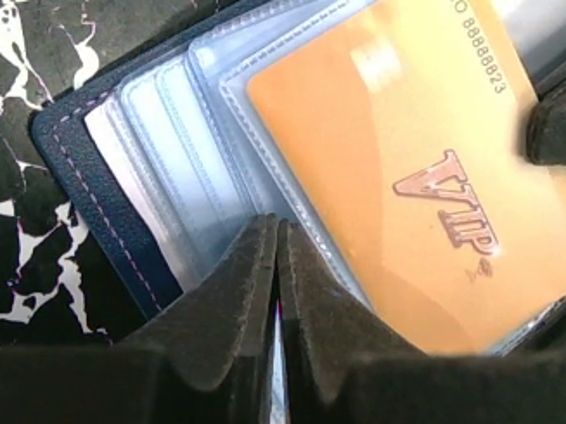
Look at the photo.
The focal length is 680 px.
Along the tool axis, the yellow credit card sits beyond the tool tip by 1.7 cm.
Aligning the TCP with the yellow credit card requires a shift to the right.
